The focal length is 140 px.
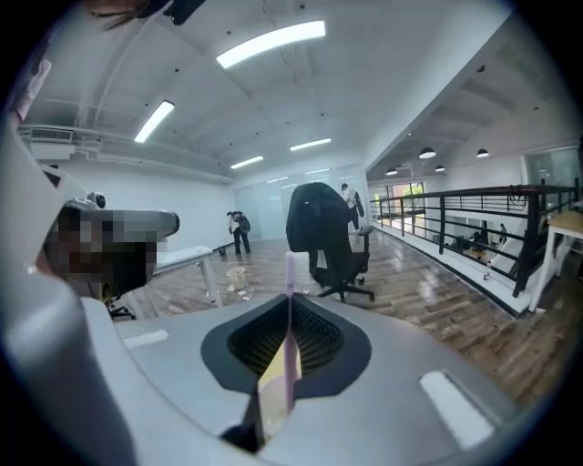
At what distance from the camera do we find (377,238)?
2.869 m

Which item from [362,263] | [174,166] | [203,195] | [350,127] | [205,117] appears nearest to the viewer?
[362,263]

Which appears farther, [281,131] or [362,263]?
[281,131]

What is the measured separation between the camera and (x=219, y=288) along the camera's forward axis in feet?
6.211

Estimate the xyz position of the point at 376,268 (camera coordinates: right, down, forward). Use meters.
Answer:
(1.179, 0.525, 1.728)

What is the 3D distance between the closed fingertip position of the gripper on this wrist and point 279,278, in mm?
1976

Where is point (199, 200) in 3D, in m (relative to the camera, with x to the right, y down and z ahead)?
(-3.077, -0.990, 3.961)

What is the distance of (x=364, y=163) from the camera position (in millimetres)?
3468

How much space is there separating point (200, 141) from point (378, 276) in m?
5.055

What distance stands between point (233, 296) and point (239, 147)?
4.340 meters

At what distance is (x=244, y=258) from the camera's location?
3203mm

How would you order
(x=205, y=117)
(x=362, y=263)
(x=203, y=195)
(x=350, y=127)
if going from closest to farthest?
(x=362, y=263), (x=205, y=117), (x=350, y=127), (x=203, y=195)

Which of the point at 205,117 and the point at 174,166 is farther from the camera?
the point at 174,166

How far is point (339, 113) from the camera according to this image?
2803mm

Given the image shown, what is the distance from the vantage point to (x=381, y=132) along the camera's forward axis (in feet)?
7.305

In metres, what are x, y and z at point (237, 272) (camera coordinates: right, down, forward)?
(-0.823, 0.622, 1.914)

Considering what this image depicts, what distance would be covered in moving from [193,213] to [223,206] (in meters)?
1.251

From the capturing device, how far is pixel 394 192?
394.4 centimetres

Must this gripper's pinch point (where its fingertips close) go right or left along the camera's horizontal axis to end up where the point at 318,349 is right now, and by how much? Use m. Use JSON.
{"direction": "right", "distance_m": 0.022}

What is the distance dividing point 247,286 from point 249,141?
13.245 feet

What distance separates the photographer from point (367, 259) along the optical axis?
106.1 cm

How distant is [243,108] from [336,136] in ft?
8.834

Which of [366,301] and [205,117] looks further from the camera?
[205,117]

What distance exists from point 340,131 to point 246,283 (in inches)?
181.42

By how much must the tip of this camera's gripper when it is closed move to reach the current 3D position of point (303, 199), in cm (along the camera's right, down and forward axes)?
(8.2, -26.5, 81.6)

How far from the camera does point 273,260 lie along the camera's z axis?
8.927 feet

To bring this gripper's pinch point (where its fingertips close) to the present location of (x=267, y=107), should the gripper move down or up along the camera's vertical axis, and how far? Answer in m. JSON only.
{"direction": "up", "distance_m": 2.841}
